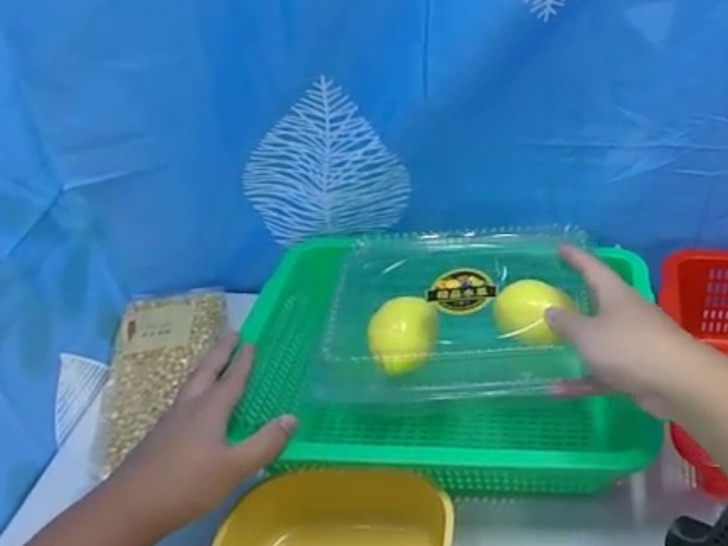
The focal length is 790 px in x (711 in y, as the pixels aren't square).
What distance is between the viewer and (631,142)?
0.710 metres

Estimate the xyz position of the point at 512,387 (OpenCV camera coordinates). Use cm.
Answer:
(11.0, 9.7, 59.9)

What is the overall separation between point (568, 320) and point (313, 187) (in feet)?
1.106

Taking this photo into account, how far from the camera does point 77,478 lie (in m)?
0.753

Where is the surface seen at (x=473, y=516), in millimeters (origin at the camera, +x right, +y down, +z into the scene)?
(89, 217, 660)

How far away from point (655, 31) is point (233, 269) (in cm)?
50.2

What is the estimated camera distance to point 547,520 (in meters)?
0.648

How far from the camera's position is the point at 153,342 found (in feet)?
2.631

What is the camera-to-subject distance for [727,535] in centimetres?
43.1

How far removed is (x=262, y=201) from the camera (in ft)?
2.697

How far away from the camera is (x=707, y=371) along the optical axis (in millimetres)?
447

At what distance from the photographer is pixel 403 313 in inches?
25.68

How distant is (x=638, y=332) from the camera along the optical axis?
0.485m

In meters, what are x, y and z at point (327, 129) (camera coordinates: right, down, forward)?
(-0.034, -0.149, 0.754)

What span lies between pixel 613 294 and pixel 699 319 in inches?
10.64
